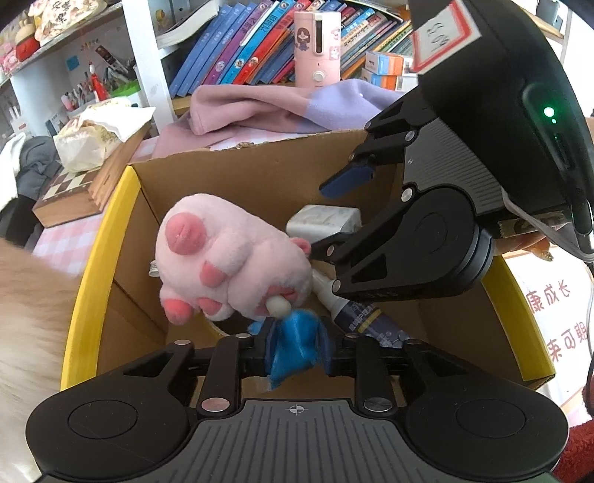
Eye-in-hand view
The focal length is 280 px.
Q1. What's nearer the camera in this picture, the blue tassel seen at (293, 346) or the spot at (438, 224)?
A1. the spot at (438, 224)

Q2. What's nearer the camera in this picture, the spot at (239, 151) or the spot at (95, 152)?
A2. the spot at (239, 151)

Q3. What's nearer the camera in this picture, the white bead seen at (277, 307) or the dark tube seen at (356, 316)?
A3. the white bead

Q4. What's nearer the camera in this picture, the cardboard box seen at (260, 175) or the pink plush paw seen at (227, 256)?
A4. the pink plush paw

